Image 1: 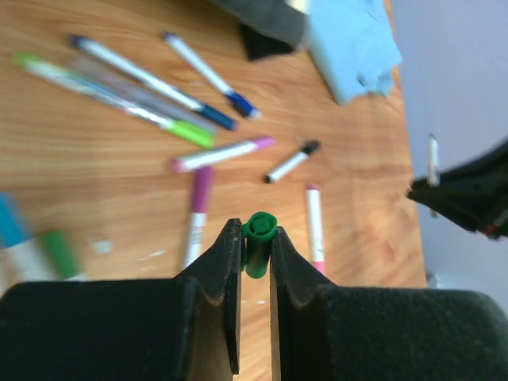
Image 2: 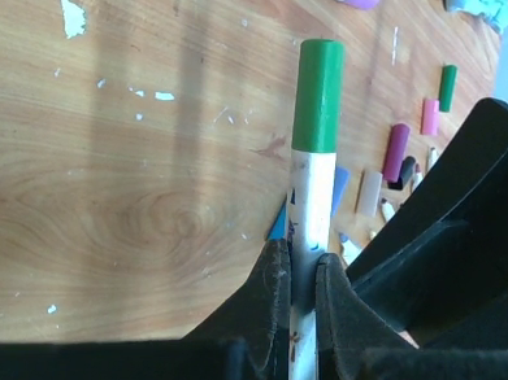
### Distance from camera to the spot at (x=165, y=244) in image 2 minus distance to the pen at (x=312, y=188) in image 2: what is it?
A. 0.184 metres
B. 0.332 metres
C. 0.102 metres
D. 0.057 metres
D

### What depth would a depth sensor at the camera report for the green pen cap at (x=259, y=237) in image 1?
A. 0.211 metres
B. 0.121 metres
B

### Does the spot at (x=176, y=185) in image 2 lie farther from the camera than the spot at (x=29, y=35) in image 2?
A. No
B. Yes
B

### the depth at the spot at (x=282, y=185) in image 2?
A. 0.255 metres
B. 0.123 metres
A

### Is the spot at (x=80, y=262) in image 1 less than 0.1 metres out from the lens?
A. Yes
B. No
B

